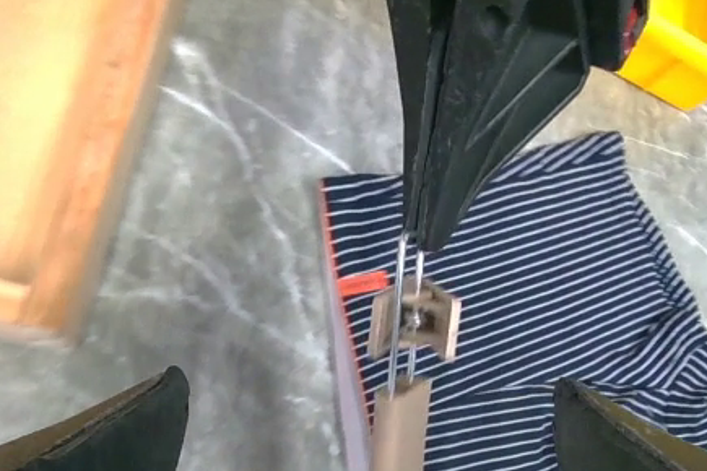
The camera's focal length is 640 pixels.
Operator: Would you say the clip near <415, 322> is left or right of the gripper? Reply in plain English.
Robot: From the hand's current position, the clip near <415, 322> is to the right.
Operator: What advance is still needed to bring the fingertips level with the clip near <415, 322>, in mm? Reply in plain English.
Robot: In the gripper's forward direction, the gap from the tips to the clip near <415, 322> measures 51 mm.
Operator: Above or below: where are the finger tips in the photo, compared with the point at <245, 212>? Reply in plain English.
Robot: The finger tips appear below the point at <245, 212> in the photo.
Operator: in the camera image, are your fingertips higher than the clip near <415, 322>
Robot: No.
